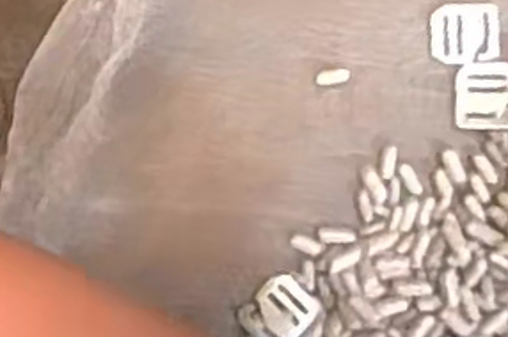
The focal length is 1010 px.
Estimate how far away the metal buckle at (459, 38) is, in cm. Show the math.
Edges: (428, 34), (500, 34)
True span: about 3.8 cm
Apparent span = 500 - 428 = 72 px
Depth = focal length * true span / apparent span = 1010 * 3.8 / 72 = 53.3 cm
